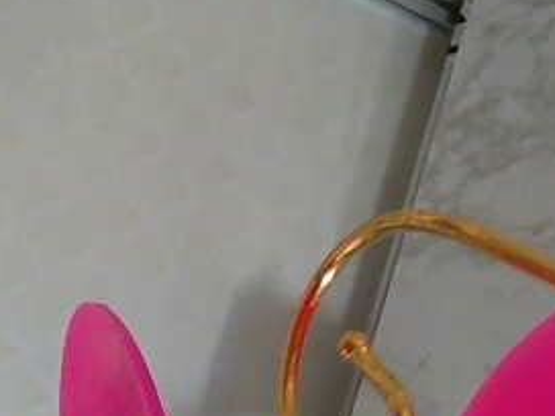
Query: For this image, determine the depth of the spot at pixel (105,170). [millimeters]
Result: 679 mm
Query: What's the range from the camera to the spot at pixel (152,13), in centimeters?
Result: 69.9 cm
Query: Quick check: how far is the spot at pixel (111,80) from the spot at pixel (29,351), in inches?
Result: 9.3 in
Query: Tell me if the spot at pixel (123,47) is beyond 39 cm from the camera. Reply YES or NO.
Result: YES
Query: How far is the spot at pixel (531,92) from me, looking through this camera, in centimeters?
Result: 64.9 cm
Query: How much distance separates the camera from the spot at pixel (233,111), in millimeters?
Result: 737 mm
